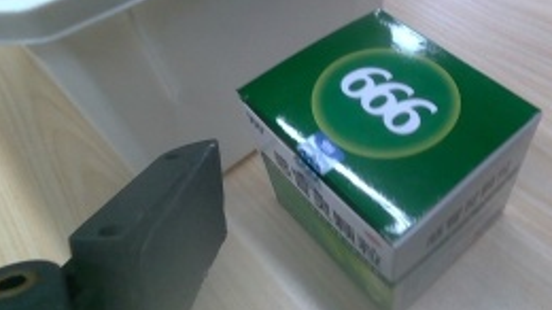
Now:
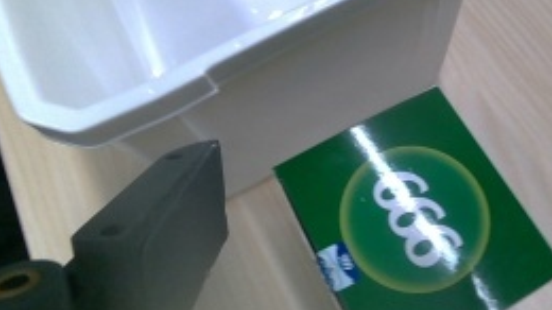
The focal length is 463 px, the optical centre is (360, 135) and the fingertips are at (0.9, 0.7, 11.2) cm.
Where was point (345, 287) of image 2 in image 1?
[330, 169]
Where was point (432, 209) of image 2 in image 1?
[400, 89]
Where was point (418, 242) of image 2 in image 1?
[395, 115]
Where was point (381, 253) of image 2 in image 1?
[360, 133]
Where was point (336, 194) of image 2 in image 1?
[305, 95]
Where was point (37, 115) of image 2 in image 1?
out of view
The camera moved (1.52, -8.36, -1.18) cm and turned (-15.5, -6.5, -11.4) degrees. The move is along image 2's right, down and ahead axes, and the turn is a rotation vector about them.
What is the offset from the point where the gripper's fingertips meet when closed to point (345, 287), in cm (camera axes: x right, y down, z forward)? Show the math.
In image 1: (330, 169)
Lens distortion: small
Without the rotation = (330, 169) rotated by (15.5, 6.5, 11.4) degrees = (389, 42)
Parallax in y = 42 - 287 = -245 px
Pixels from centre = 42 - 135 = -93 px
Depth = (focal length * move down - pixels from centre * move ahead) / parallax = (463 * (-8.36) - (-93) * (-1.18)) / (-245) = (-3870.68 - 109.74) / (-245) = -3980.42 / (-245) = 16.2 cm
Right of the camera = (x - centre x) * depth / focal length = (345 - 360) * 16.2 / 463 = -0.5 cm
Down from the camera = (y - centre y) * depth / focal length = (287 - 135) * 16.2 / 463 = 5.3 cm
Offset = (right, down, depth) - fingertips = (-0.5, 5.3, 16.2) - (0.9, 0.7, 11.2) = (-1.4, 4.6, 5.0) cm
Is that point where the fingertips would close? no
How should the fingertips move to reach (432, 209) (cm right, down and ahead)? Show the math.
In image 1: (400, 89)
Lens distortion: small
Without the rotation = (400, 89) rotated by (15.5, 6.5, 11.4) degrees = (480, -30)
Parallax in y = -30 - 209 = -239 px
Pixels from centre = -30 - 135 = -165 px
Depth = (focal length * move down - pixels from centre * move ahead) / parallax = (463 * (-8.36) - (-165) * (-1.18)) / (-239) = (-3870.68 - 194.7) / (-239) = -4065.38 / (-239) = 17.0 cm
Right of the camera = (x - centre x) * depth / focal length = (432 - 360) * 17.0 / 463 = 2.6 cm
Down from the camera = (y - centre y) * depth / focal length = (209 - 135) * 17.0 / 463 = 2.7 cm
Offset = (right, down, depth) - fingertips = (2.6, 2.7, 17.0) - (0.9, 0.7, 11.2) = (1.7, 2.0, 5.8) cm
Is that point where the fingertips would close? no
